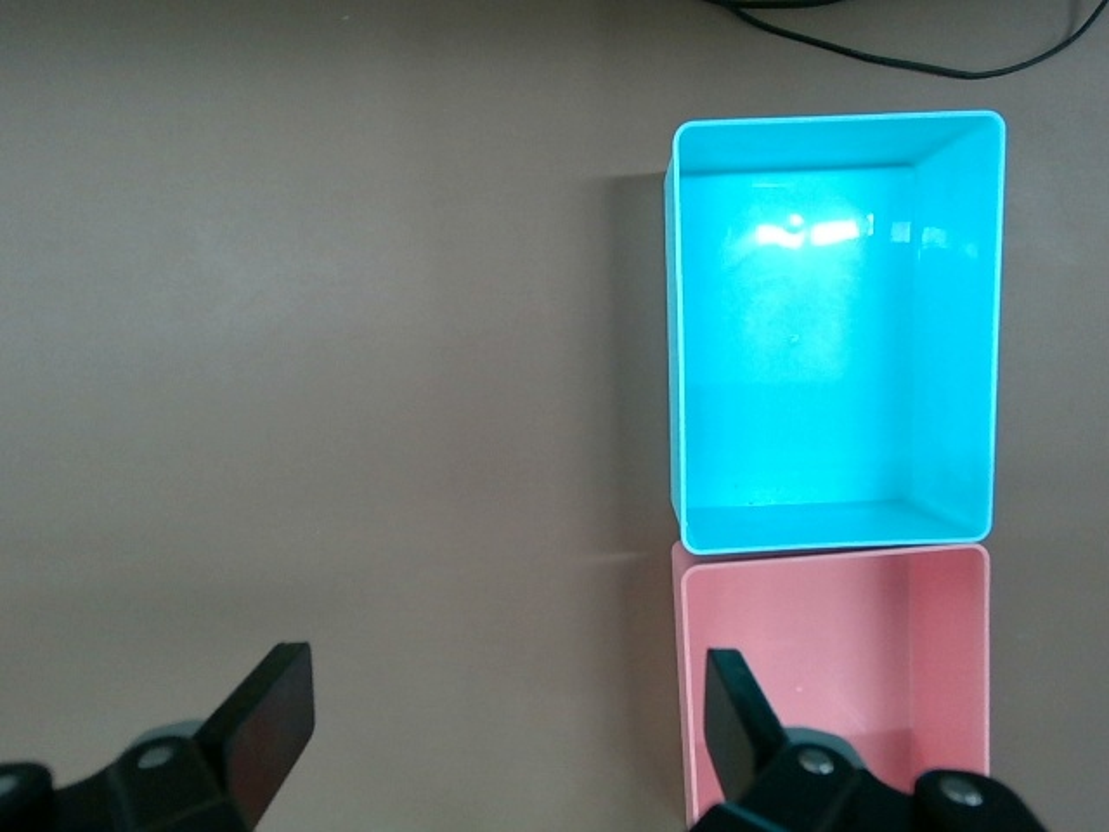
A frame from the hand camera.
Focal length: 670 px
> Suppose the picture is shown in a mirror. Does the blue bin at pixel [834, 241] then appear on the right?
no
> Laying a cloth over one half of the frame, right or left, which half leaves the blue bin at pixel [834, 241] covered?
right
